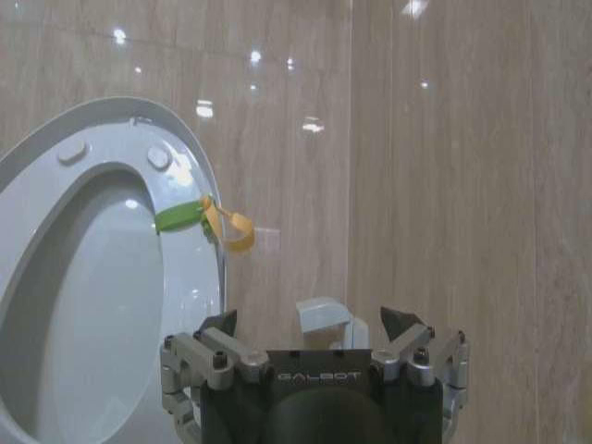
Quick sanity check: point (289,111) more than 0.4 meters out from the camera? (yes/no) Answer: yes
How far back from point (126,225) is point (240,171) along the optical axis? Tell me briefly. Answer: The additional distance from the camera to point (240,171), beyond point (126,225), is 0.292 meters.
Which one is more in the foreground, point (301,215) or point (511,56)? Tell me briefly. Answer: Of point (301,215) and point (511,56), the shallower in depth is point (511,56).
